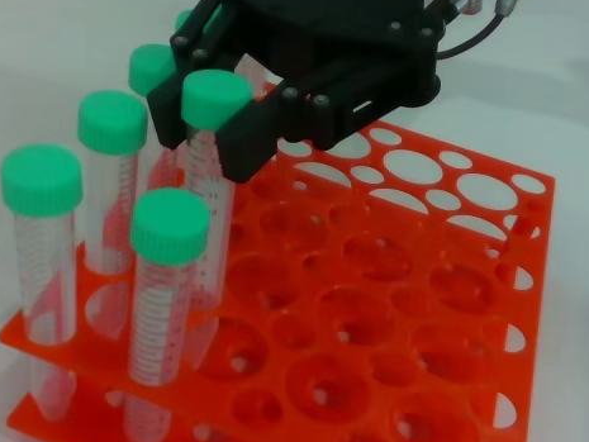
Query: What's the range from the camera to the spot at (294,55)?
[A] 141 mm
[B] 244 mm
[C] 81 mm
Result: [B] 244 mm
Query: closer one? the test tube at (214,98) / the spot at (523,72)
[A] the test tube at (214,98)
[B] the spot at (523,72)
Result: [A] the test tube at (214,98)
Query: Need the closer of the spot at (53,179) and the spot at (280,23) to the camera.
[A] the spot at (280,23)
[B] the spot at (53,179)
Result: [B] the spot at (53,179)
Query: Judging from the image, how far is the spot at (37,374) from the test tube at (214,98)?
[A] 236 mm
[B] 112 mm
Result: [B] 112 mm
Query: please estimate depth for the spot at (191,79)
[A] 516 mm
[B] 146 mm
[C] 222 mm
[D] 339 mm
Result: [C] 222 mm
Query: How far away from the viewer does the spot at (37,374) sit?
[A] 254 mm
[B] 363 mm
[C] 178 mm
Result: [A] 254 mm
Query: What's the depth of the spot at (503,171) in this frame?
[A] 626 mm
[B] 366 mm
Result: [B] 366 mm
